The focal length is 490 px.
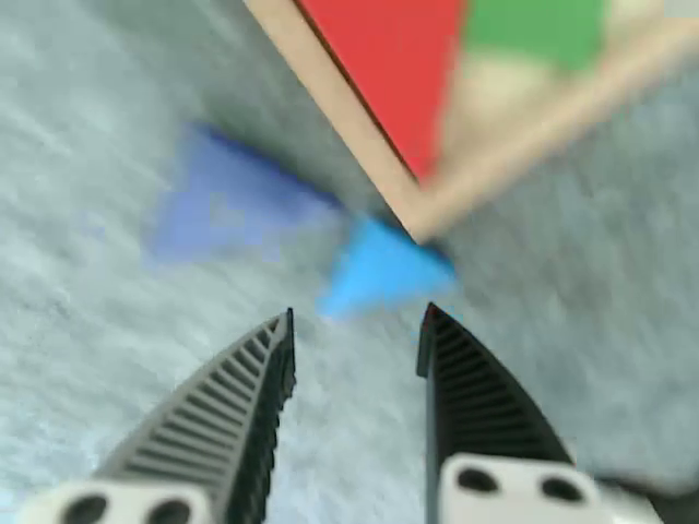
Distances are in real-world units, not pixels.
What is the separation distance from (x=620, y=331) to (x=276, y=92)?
0.14 m

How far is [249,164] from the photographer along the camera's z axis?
0.462 feet

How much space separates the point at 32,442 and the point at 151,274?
9.2cm

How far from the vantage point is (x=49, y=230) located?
0.15 meters

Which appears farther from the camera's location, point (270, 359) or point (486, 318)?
point (486, 318)

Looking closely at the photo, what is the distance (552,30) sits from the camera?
0.418 feet

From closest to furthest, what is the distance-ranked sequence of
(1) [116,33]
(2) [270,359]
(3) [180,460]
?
(3) [180,460] → (2) [270,359] → (1) [116,33]

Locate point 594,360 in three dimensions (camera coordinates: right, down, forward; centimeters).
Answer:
(9.0, 3.5, 18.0)

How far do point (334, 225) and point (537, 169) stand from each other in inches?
2.55

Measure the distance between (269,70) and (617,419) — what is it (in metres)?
0.18

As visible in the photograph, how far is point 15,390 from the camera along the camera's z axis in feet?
0.59

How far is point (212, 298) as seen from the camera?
6.56 inches

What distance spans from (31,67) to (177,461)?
11.8 centimetres

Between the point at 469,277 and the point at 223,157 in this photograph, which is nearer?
the point at 223,157

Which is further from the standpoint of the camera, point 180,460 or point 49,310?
point 49,310

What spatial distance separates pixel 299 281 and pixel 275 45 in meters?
0.07

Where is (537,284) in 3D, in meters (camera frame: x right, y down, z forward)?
(0.064, 0.007, 0.167)

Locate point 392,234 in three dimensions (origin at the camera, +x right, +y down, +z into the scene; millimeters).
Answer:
(14, -9, 151)

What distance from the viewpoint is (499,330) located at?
0.17 metres

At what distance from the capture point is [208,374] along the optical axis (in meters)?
0.10

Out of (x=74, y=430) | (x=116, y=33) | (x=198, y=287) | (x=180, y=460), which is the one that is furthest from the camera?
(x=74, y=430)

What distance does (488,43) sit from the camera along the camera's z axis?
0.13 meters

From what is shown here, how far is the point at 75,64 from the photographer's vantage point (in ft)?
0.44
